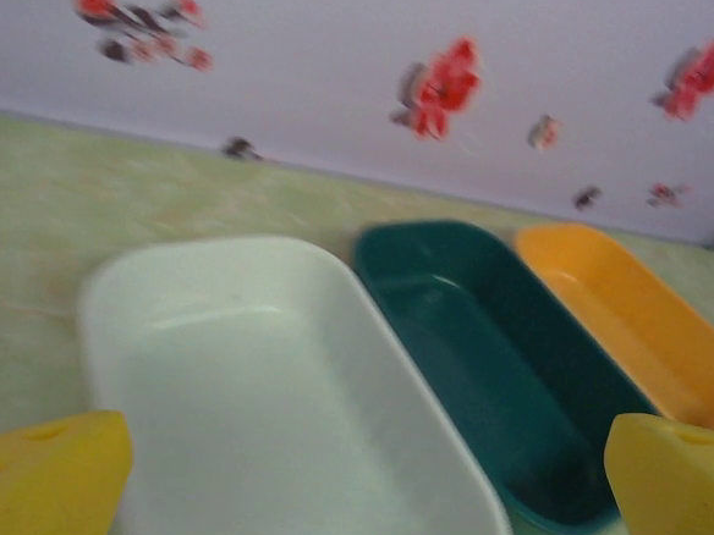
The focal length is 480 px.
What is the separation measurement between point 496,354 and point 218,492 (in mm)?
249

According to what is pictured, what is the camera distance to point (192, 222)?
0.408 meters

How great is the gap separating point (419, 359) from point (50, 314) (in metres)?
0.258

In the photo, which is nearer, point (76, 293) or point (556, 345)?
point (76, 293)

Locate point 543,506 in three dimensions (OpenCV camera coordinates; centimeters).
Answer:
(12.4, 15.9, 31.9)

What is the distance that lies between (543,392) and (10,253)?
409mm

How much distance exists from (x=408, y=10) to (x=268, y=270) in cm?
30.5

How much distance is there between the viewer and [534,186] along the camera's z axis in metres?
0.648

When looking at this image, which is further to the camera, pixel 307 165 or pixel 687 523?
pixel 307 165

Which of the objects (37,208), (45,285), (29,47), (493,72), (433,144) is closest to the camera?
(45,285)

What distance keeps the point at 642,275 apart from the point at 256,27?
454 millimetres

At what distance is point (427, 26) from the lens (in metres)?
0.476

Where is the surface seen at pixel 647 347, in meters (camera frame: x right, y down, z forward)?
(0.294, 0.081, 0.480)

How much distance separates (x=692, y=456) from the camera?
0.237ft

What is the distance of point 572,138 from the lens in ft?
1.986

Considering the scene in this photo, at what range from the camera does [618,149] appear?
0.630 m

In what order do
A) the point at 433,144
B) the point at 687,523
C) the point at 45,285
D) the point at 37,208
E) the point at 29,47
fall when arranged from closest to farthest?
1. the point at 687,523
2. the point at 45,285
3. the point at 37,208
4. the point at 29,47
5. the point at 433,144

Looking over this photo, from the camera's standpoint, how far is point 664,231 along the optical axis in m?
0.765

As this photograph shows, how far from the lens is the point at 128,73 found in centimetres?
45.6

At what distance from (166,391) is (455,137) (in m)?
0.433

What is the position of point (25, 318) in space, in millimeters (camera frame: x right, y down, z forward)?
(-206, 31, 298)

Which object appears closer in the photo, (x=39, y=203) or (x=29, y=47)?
(x=39, y=203)

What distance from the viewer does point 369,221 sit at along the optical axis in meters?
0.496
